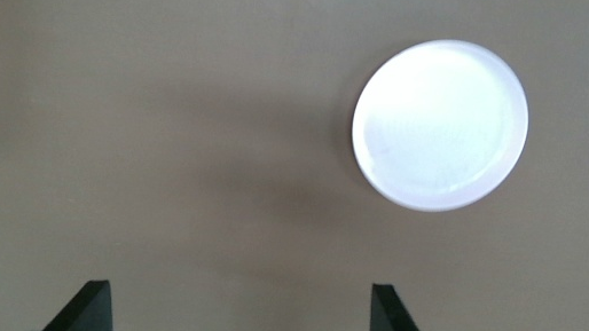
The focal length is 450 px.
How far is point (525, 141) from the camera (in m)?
0.487
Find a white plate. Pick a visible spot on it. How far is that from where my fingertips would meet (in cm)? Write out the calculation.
Where the fingertips would meet: at (245, 294), depth ≈ 16.4 cm
White plate: at (440, 119), depth ≈ 48.6 cm
Ahead = object depth - fingertip depth = 48.6 - 16.4 = 32.2 cm
Right of the fingertips ≈ 19.3 cm
Down from the fingertips ≈ -7.5 cm
Distance = sqrt(ahead^2 + right^2 + down^2) = sqrt(32.2^2 + 19.3^2 + (-7.5)^2) = 38.3 cm
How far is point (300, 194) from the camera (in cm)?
52.2
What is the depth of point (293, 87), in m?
0.493
